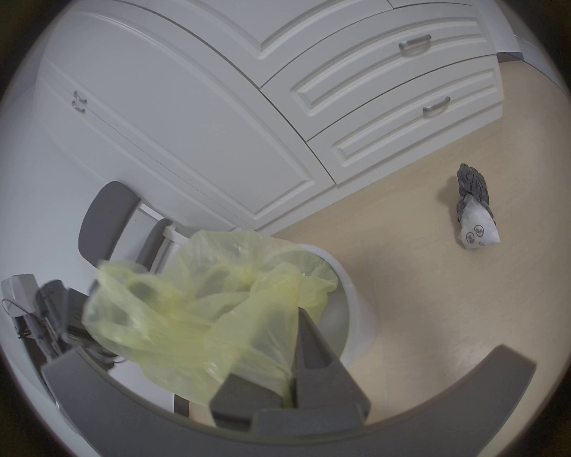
Checking: how far is the spot at pixel [413, 269] from my camera right now?

290 millimeters.

Check whether the spot at pixel [178, 144] lies at a greater depth than the spot at pixel [223, 196].

No.

camera to the spot at pixel [407, 237] distance pls

335 millimeters.

By how much does the camera's distance to the spot at pixel [147, 196] exceed its distance to the spot at pixel [416, 193]?

174 millimeters.

Please report the distance between the lens and the spot at pixel [408, 174].

404 millimeters.

